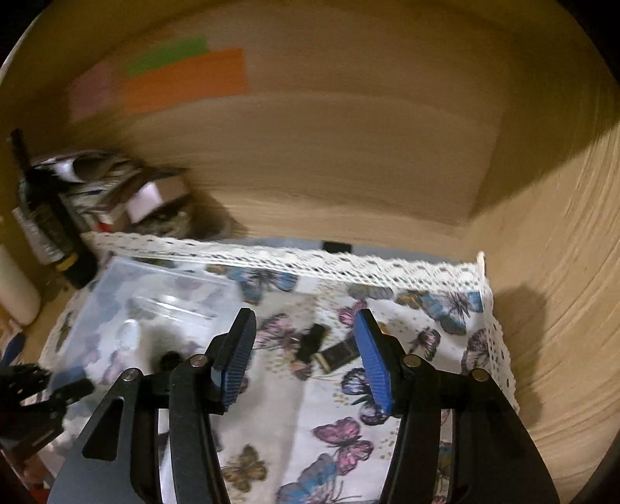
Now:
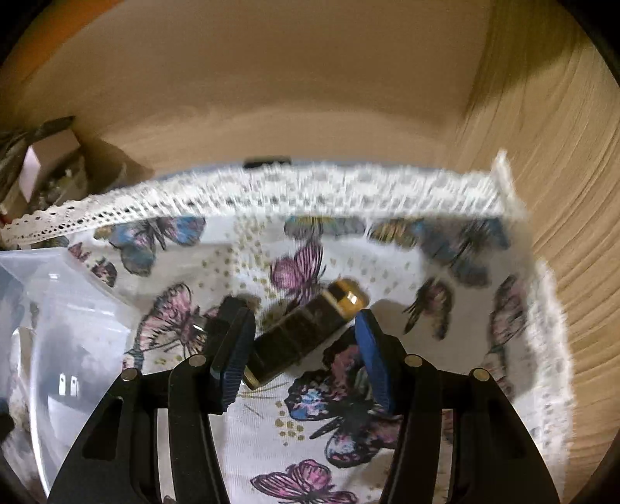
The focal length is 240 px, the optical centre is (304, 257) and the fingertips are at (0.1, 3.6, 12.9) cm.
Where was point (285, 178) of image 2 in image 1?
[350, 261]
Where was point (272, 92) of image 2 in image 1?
[345, 197]
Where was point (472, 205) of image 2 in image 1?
[462, 284]
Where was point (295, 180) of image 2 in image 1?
[356, 263]
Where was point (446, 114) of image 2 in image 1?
[456, 218]
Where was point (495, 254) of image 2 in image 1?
[473, 315]
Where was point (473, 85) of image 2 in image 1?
[476, 198]
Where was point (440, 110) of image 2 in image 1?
[452, 216]
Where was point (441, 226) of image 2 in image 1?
[440, 296]
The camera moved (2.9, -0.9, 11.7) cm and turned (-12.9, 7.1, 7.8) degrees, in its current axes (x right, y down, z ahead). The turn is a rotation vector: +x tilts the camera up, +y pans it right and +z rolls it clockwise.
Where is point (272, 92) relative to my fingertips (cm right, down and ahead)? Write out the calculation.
In image 1: (345, 197)
Lens distortion: too large to triangulate
Estimated depth ≈ 17.4 cm
Right of the camera ≈ -2.8 cm
Down from the camera ≈ -14.5 cm
Offset = (right, down, depth) - fingertips = (-2.8, -14.5, 17.4) - (0.1, 3.6, 12.9) = (-2.9, -18.1, 4.5) cm
If I closed now, would that point be between the fingertips? no
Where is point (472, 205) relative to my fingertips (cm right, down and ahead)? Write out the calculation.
In image 1: (462, 284)
Lens distortion: too large to triangulate
Estimated depth ≈ 15.2 cm
Right of the camera ≈ 13.3 cm
Down from the camera ≈ -4.1 cm
Offset = (right, down, depth) - fingertips = (13.3, -4.1, 15.2) - (0.1, 3.6, 12.9) = (13.2, -7.7, 2.3) cm
If I closed now, would that point be between the fingertips? no
